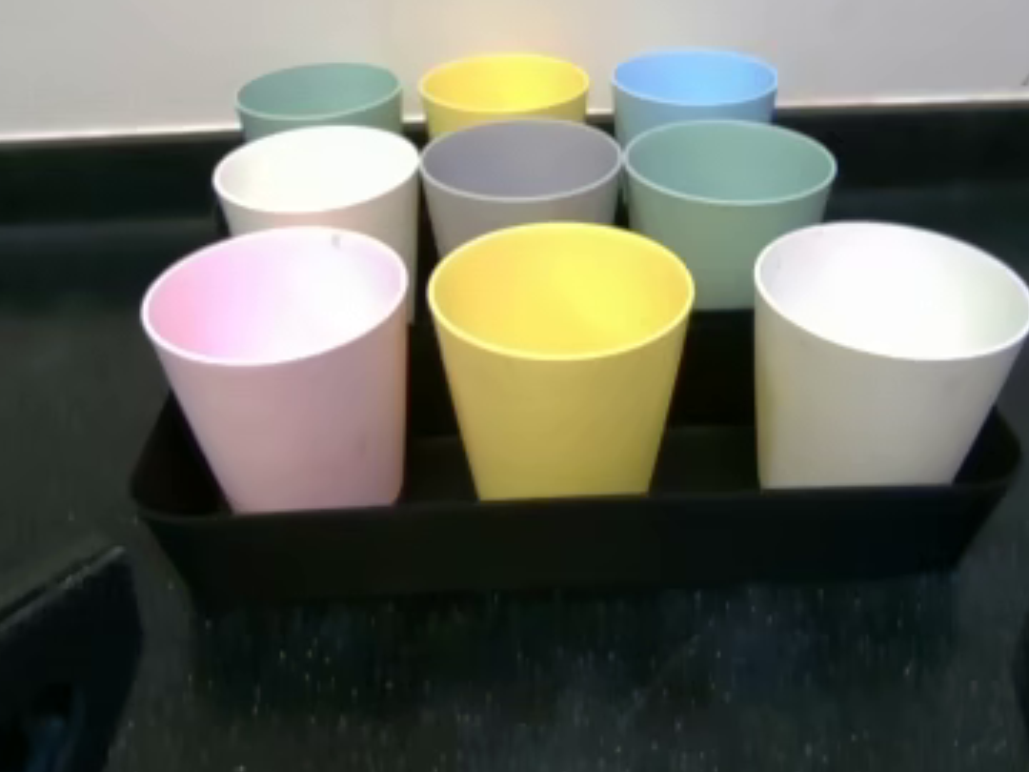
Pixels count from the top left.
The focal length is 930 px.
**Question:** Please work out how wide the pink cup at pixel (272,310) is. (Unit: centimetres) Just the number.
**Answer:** 6.5

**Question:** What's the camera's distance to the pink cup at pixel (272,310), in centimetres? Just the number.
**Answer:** 29.7

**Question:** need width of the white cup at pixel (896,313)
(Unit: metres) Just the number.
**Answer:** 0.068

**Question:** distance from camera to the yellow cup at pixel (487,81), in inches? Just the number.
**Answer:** 18.6

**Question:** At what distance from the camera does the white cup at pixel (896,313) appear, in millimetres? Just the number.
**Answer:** 295

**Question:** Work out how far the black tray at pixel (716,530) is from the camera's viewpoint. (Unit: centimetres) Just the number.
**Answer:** 26.7

